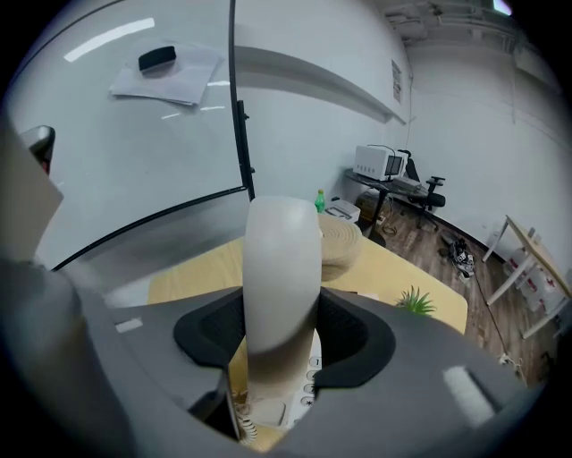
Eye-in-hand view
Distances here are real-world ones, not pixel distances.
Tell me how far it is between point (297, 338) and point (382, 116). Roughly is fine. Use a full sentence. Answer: From point (297, 338) to point (382, 116) it is 88 inches.
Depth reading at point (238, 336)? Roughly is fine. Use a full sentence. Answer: Measured from the camera, point (238, 336) is 3 inches away.
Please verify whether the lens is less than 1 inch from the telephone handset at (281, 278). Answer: No
